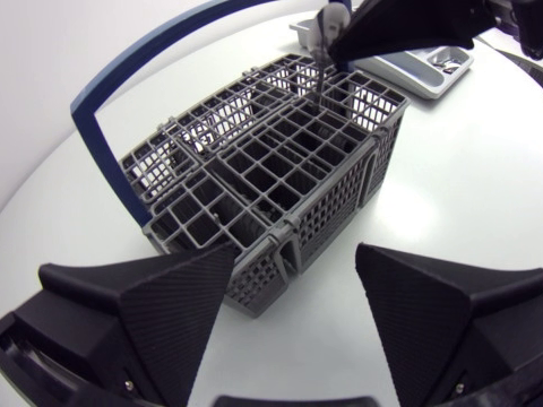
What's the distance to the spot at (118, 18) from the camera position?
39.9 cm

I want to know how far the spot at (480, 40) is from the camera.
55.1 cm

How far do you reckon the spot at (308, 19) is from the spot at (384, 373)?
65.5 cm

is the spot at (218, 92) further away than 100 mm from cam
yes

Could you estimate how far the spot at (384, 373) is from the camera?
17.6 cm

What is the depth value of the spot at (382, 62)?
35.8 cm

